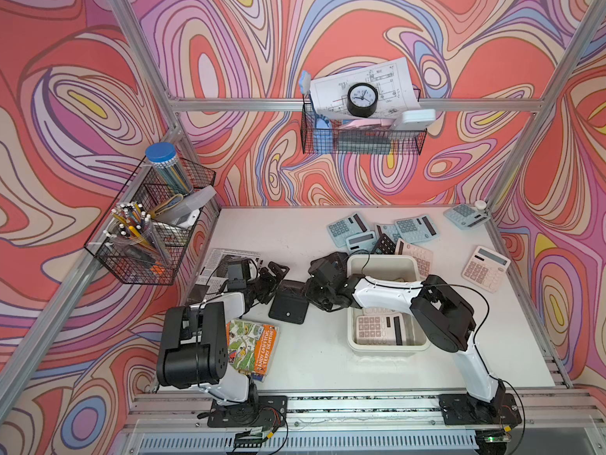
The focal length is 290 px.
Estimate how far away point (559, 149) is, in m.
0.854
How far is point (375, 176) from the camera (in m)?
1.160
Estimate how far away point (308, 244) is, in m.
1.113
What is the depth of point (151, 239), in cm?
67.0
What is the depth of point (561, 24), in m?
0.767
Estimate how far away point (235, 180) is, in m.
1.155
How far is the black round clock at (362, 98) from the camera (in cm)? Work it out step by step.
Physical size: about 10.1 cm
Edge pixels: (362, 80), (362, 117)
Size in pixels = 117 - 80 = 37 px
Depth = focal length * physical size / size in pixels = 290 * 10.1 / 37 = 79.2 cm
